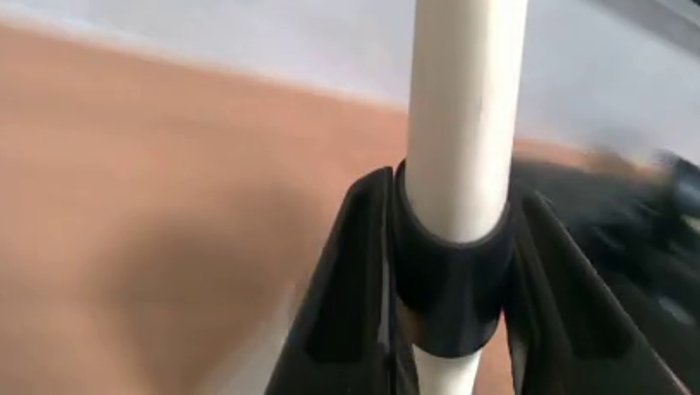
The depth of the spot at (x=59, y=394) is 18 inches.
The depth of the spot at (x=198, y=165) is 26 inches.
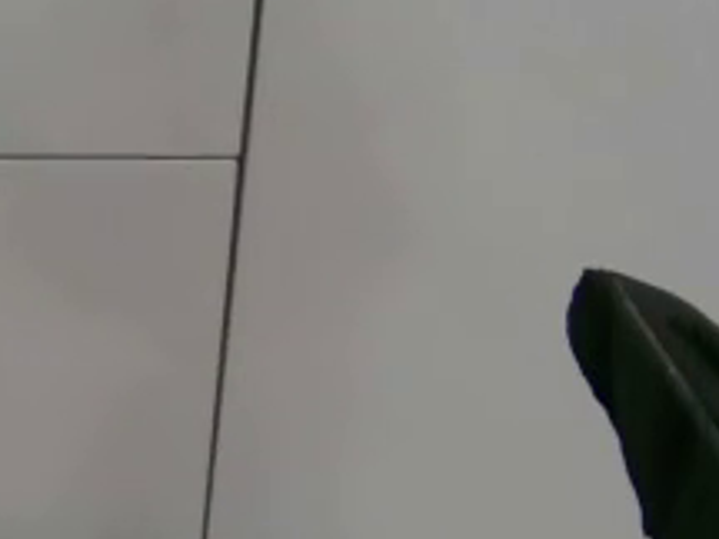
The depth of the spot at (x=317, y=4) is 13 inches.
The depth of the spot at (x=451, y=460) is 20 inches.
